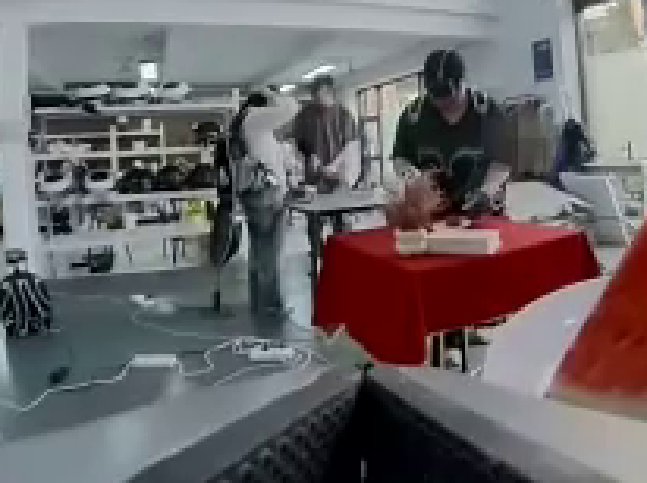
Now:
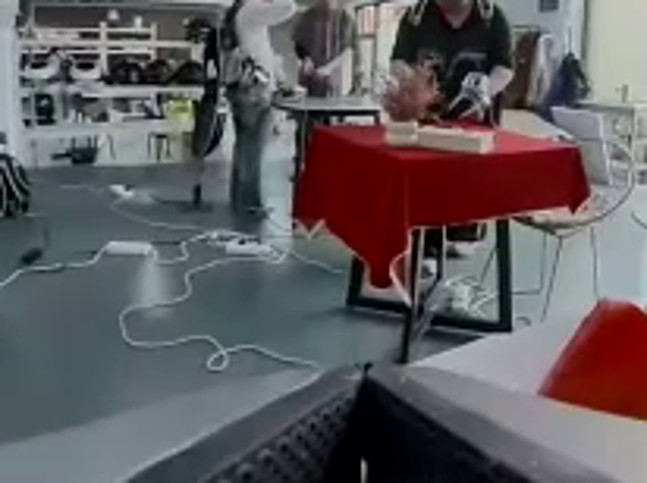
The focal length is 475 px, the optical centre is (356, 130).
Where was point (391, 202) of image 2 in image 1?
[406, 311]
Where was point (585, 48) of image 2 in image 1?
[585, 111]
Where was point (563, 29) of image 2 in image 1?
[561, 96]
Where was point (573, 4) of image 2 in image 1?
[567, 70]
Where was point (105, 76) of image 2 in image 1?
[118, 185]
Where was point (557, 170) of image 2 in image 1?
[567, 257]
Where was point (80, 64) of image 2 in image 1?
[93, 174]
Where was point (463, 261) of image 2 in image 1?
[487, 347]
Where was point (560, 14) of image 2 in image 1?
[556, 81]
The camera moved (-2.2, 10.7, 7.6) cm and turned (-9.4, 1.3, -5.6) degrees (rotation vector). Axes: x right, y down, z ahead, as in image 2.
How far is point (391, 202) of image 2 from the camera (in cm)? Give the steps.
Match in image 1: (406, 311)
Lens distortion: too large to triangulate
Estimated depth ≈ 124.0 cm
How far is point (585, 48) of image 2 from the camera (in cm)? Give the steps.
Match in image 1: (585, 111)
Lens distortion: too large to triangulate
Estimated depth ≈ 470.8 cm
